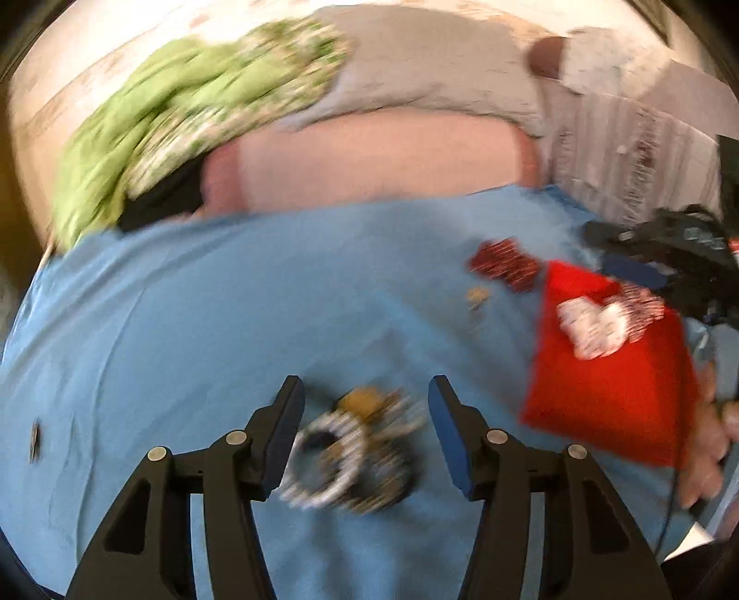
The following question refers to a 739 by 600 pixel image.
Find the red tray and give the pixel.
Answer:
(610, 411)

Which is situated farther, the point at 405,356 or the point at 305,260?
the point at 305,260

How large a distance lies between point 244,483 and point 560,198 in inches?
31.61

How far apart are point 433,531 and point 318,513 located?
0.257 feet

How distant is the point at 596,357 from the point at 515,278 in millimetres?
142

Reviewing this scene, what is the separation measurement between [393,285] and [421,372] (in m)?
0.123

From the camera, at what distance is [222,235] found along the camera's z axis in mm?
445

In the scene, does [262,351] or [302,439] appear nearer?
[302,439]

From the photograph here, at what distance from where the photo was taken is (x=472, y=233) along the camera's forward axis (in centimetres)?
42.6

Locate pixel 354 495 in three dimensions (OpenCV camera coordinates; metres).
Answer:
(-0.008, 0.118, 0.152)

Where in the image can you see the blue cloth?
(185,323)

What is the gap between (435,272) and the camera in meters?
0.350

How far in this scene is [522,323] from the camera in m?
0.283

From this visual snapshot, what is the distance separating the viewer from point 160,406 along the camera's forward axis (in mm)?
206

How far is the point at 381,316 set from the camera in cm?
29.3

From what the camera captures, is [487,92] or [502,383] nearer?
[502,383]

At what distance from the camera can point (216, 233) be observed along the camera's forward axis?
1.470 ft

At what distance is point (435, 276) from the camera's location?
345mm

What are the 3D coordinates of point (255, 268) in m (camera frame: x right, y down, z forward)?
(-0.152, -0.054, 0.363)
